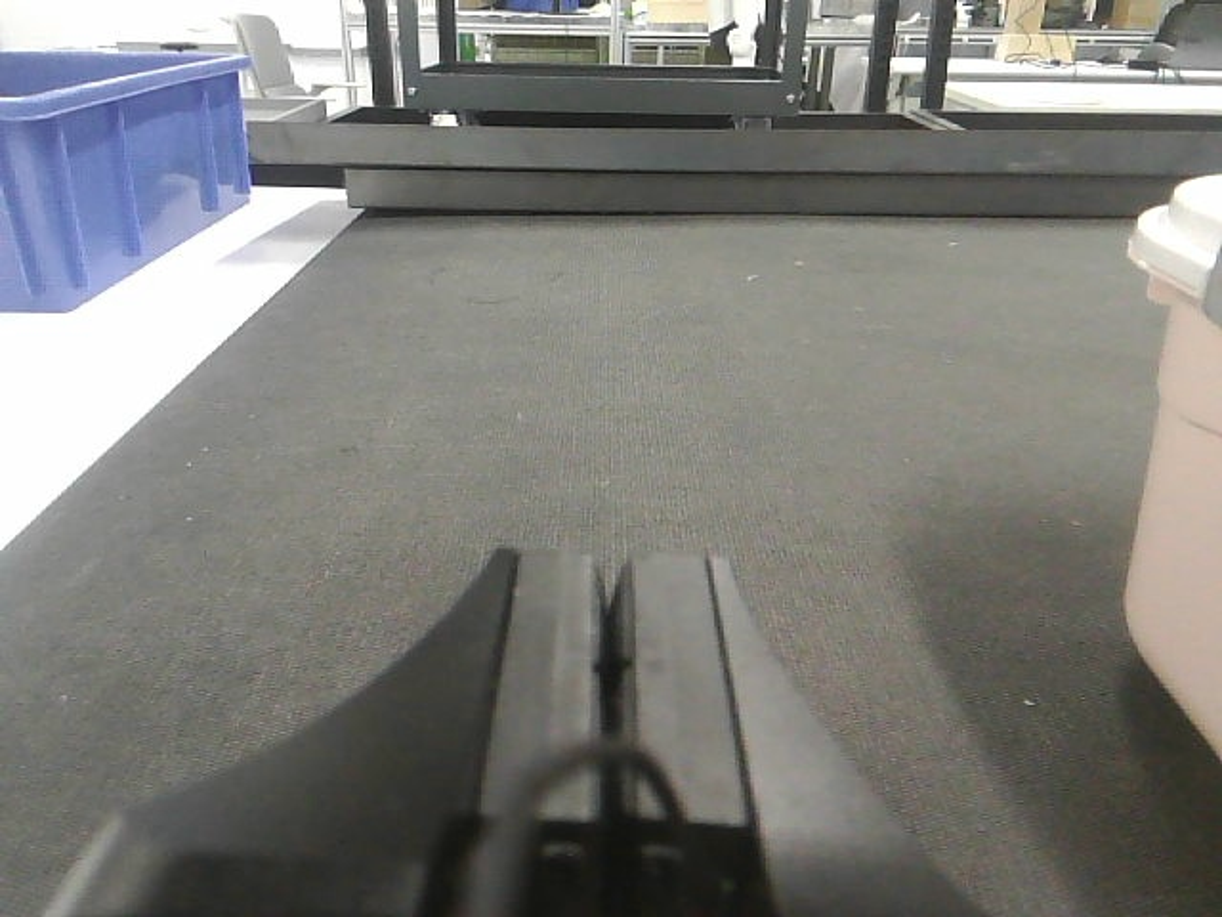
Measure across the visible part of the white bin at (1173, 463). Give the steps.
Real span ≈ 15.2 cm
Edges: (1173, 195), (1173, 694)
Span in pixels = 694 - 195 = 499 px
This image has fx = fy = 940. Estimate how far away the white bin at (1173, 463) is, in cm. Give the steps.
Depth = focal length * real span / span in pixels = 940 * 15.2 / 499 = 28.6 cm
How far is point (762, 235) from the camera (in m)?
0.88
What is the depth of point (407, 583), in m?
0.37
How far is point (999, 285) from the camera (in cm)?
73.2
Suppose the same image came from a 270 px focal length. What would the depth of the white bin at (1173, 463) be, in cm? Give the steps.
Depth = focal length * real span / span in pixels = 270 * 15.2 / 499 = 8.2 cm
